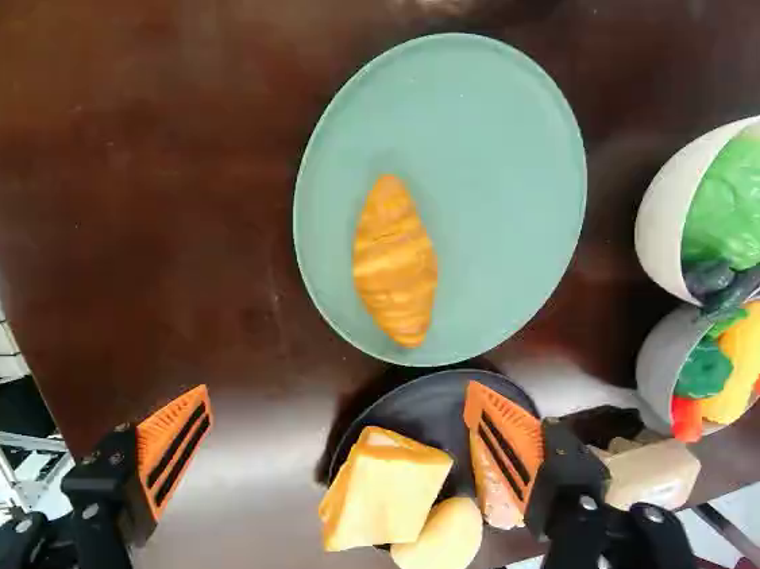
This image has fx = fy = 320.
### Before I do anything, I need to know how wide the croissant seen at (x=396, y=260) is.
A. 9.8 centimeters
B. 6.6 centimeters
B

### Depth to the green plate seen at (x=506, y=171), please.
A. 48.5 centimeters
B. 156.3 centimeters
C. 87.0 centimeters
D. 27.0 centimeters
D

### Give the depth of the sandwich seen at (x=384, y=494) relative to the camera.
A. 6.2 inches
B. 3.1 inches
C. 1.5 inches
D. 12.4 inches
D

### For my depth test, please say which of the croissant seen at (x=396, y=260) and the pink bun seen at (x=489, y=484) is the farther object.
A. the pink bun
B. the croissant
A

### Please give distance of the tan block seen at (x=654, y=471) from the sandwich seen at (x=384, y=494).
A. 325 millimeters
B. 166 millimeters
A

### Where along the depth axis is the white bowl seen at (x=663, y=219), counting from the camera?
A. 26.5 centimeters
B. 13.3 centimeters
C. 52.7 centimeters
A

